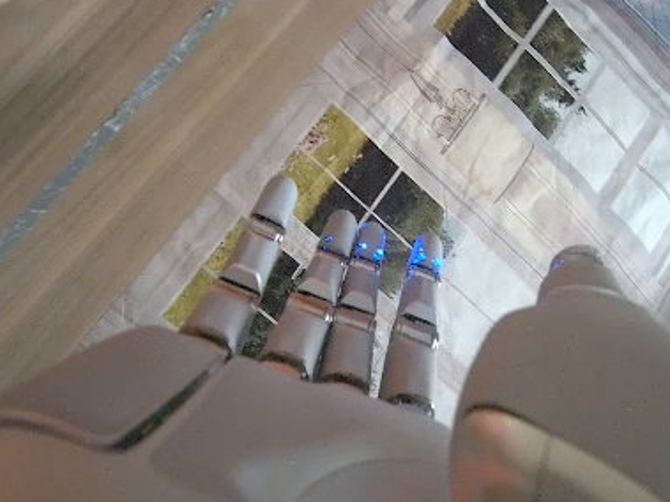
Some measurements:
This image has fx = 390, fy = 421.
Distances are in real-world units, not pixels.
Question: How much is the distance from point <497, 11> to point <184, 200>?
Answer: The straight-line distance between point <497, 11> and point <184, 200> is 528 mm.

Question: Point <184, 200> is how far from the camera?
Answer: The scene depth at point <184, 200> is 474 mm.

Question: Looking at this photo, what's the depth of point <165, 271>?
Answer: Point <165, 271> has a depth from the camera of 516 mm.

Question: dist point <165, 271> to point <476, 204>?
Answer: The distance separating point <165, 271> and point <476, 204> is roughly 431 mm.

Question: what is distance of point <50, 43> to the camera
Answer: The estimated depth of point <50, 43> from the camera is 198 mm.

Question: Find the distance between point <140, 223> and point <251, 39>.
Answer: Measured point to point, point <140, 223> and point <251, 39> are 192 mm apart.

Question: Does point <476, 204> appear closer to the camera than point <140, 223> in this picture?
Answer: no

